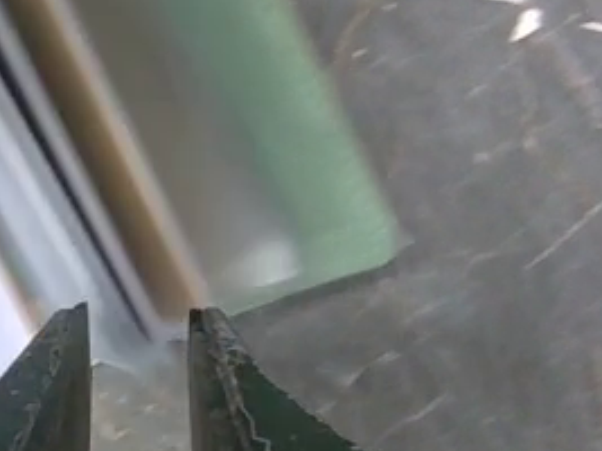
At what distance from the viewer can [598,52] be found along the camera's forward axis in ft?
0.764

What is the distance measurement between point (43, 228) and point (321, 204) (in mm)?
57

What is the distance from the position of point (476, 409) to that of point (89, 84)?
0.379ft

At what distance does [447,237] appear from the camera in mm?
228

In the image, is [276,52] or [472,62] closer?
[276,52]

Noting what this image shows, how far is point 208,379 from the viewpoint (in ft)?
0.373

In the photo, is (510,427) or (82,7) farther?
(510,427)

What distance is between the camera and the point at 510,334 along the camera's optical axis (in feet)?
0.761

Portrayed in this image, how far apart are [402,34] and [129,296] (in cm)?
8.6

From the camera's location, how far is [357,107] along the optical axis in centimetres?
22.3

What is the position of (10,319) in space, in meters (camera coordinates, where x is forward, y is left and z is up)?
(0.201, 0.062, -0.020)

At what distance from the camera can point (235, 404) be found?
102mm

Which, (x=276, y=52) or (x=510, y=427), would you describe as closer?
(x=276, y=52)

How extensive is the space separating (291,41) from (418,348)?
0.248 ft

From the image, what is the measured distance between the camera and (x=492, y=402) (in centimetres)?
23.2

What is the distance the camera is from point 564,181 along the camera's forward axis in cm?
23.3

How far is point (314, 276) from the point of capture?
205mm

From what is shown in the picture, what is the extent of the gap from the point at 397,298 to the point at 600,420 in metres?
0.055

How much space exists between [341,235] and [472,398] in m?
0.054

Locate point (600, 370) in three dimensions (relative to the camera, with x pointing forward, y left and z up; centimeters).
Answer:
(23.6, -6.7, -3.3)

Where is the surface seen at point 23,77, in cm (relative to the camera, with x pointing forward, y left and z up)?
(18.8, 5.5, 2.9)
